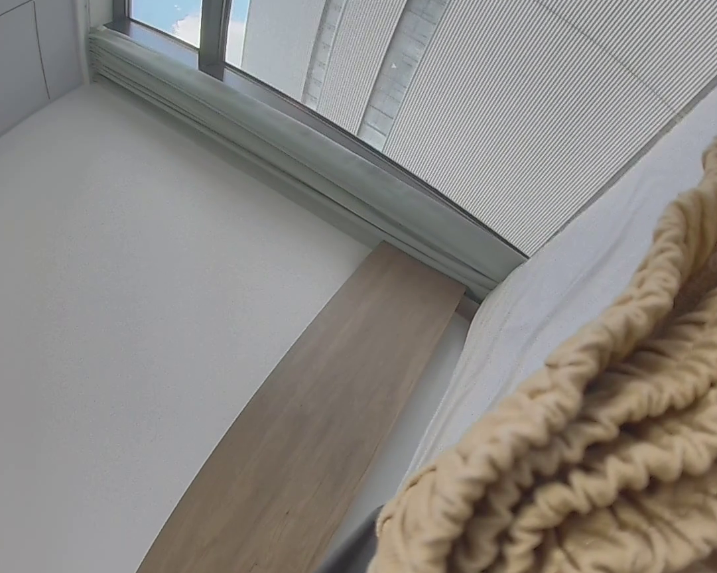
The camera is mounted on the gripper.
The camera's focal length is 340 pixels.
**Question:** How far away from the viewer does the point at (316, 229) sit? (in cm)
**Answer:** The camera is 141.4 cm from the point at (316, 229).

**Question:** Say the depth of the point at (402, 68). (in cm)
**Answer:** I'd estimate 103.6 cm.

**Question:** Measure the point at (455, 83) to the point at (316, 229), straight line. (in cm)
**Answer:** Close to 74.6 cm.

